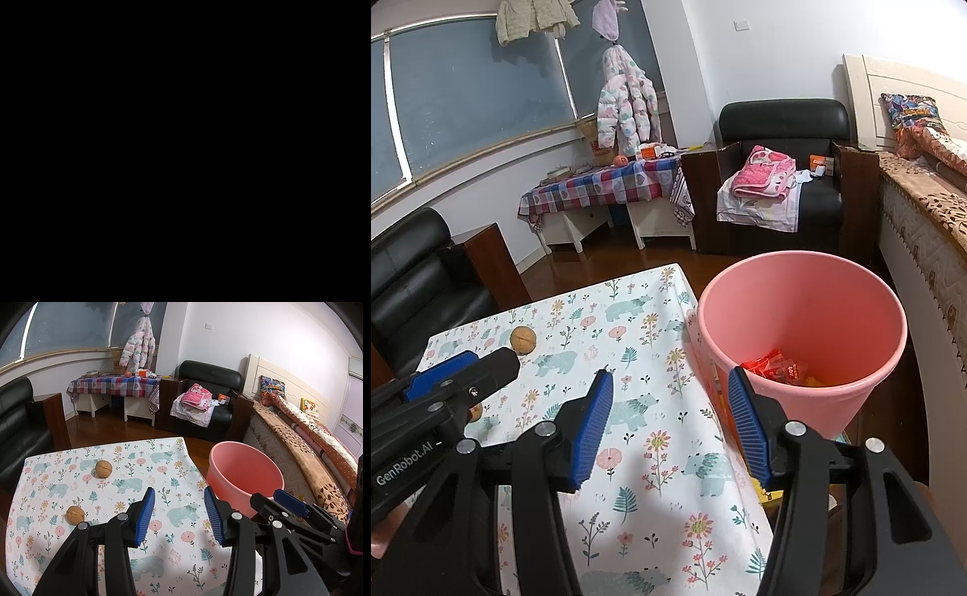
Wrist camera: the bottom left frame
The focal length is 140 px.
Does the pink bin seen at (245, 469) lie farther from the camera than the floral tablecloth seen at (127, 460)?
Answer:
Yes.
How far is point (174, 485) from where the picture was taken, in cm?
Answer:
The depth is 29.9 centimetres.
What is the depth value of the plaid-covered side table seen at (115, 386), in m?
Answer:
It's about 1.255 metres away.
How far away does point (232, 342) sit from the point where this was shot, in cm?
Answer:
Close to 133.3 centimetres.
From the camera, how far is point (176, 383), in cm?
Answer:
About 116.9 centimetres from the camera.
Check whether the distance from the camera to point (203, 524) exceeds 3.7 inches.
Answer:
Yes.
